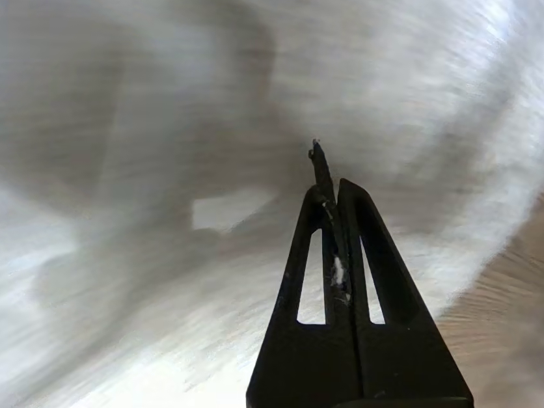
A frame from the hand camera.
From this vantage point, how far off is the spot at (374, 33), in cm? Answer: 13.3 cm.
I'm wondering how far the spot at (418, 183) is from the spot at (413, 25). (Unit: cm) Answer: 6.8 cm.
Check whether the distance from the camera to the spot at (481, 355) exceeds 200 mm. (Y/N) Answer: Y.
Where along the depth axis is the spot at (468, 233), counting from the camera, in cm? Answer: 22.3 cm.
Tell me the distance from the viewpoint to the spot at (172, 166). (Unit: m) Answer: 0.120 m.
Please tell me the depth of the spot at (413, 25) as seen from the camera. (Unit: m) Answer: 0.140 m.
